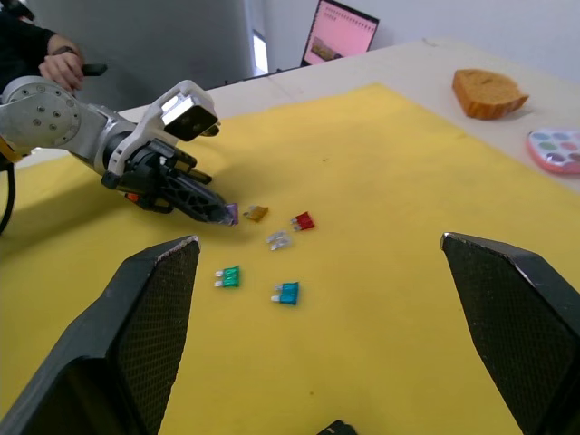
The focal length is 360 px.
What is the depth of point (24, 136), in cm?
30.9
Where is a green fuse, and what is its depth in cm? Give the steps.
Position in the image: (227, 276)
Edges: (217, 278), (240, 276)
Span in the image = sqrt((240 - 217)^2 + (278 - 276)^2) = 23 px
Physical span ≈ 1.9 cm
Distance = focal length * physical span / span in the image = 360 * 1.9 / 23 = 29.7 cm
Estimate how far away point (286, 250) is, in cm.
31.4
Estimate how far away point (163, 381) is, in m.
0.07
